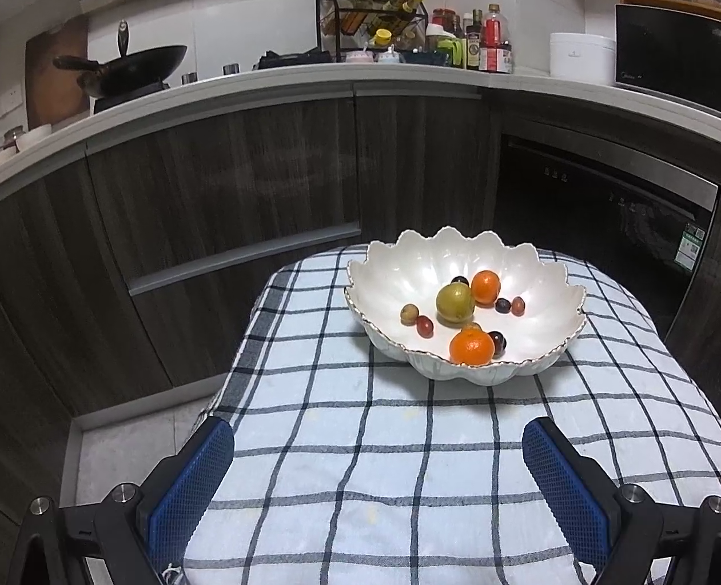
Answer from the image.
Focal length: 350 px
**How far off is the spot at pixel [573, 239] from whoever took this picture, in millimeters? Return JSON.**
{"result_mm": 716}

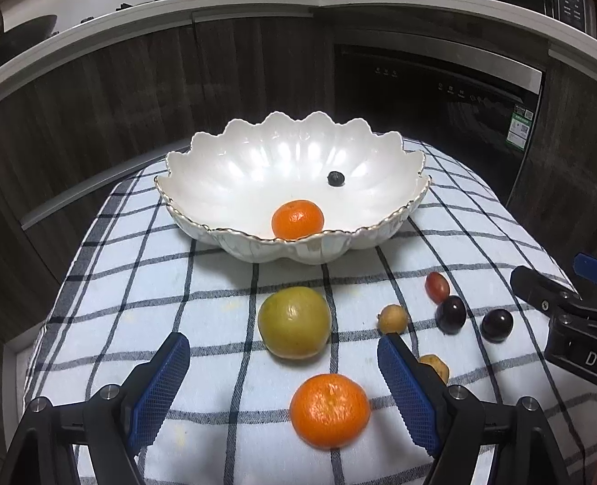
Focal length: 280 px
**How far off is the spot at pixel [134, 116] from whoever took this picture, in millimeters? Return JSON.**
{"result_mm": 546}

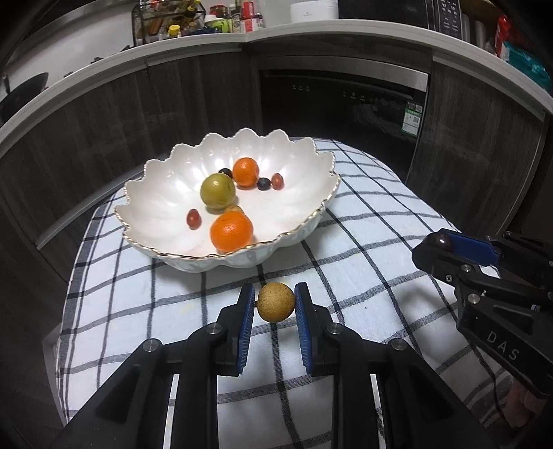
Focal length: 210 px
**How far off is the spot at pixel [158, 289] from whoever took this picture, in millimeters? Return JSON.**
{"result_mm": 205}

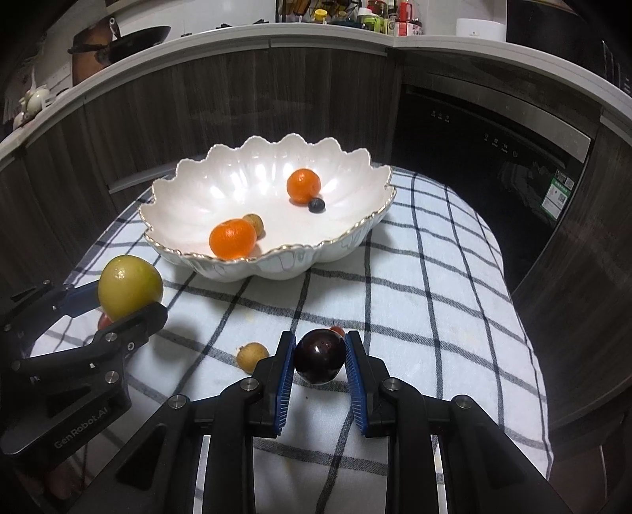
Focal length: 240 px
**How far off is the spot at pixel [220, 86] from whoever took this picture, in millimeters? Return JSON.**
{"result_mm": 486}

